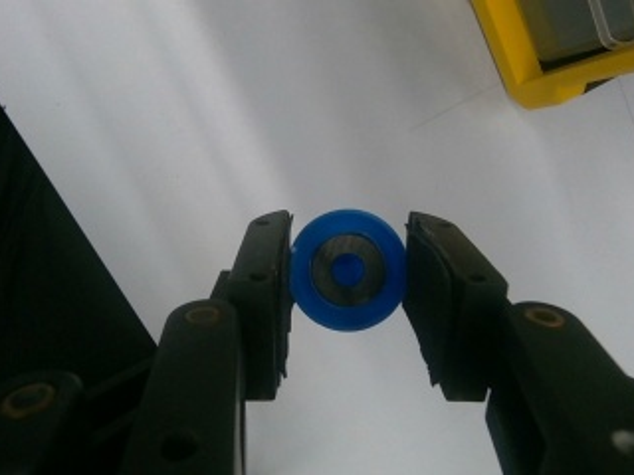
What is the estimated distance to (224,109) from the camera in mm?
260

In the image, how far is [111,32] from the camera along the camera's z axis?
0.247m

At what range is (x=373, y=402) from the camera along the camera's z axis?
308mm

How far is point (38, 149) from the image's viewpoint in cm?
25.4

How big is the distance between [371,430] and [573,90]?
0.829 ft

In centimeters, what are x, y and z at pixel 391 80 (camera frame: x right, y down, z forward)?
(4.6, -9.7, 26.4)

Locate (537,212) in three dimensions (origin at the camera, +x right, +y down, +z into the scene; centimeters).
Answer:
(14.8, -1.7, 28.8)

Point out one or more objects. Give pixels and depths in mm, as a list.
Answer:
- small blue wheel [331,301]: 89 mm

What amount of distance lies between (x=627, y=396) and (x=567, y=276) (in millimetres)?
279

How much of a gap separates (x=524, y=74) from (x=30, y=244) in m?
0.367

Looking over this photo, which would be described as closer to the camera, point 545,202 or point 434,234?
point 434,234

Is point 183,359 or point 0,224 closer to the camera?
point 183,359

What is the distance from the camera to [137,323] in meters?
0.335

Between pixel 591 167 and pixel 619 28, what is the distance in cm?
13.6

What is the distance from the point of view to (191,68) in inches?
9.98

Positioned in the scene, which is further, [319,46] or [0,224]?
[0,224]

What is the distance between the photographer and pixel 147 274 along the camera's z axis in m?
0.275

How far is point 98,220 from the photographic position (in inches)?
10.47
